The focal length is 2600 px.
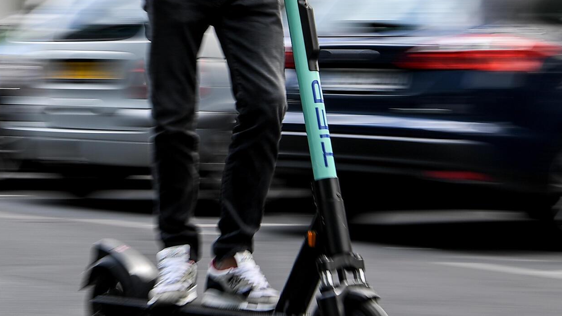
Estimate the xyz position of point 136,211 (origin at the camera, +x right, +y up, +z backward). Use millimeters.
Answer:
(-911, -339, -16362)

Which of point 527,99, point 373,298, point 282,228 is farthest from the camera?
point 282,228

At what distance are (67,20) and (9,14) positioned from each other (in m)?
30.1

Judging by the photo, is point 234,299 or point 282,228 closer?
point 234,299

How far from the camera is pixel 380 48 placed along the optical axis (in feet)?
43.3

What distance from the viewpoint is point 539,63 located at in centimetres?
1258

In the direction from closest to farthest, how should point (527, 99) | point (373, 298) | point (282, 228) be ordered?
point (373, 298) < point (527, 99) < point (282, 228)

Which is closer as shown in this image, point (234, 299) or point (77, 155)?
point (234, 299)

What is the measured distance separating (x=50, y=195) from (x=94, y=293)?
10.6m

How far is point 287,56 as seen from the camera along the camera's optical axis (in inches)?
550

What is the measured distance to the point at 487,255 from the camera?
42.2ft

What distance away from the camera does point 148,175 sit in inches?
704

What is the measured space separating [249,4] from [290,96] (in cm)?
644

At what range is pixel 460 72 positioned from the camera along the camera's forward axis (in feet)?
41.5

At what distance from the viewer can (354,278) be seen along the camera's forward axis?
6626mm

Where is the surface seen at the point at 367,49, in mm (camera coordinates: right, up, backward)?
(441, 555, -13322)

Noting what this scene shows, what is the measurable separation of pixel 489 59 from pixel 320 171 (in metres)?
5.78

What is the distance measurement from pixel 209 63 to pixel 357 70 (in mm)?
2399

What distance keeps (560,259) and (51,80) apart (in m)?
5.27

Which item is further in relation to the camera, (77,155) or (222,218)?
(77,155)

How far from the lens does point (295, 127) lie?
46.0 feet

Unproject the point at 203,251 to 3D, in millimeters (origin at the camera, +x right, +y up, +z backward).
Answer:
(-375, -455, -12653)

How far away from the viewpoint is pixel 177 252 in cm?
763
